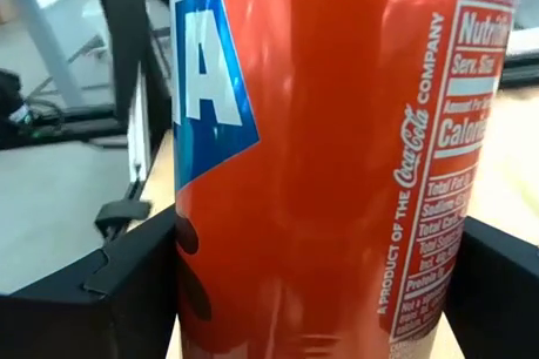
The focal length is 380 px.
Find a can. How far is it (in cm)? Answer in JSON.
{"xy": [341, 31], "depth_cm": 5.7}
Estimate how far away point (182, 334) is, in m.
0.09
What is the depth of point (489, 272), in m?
0.07
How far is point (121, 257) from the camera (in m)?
0.07
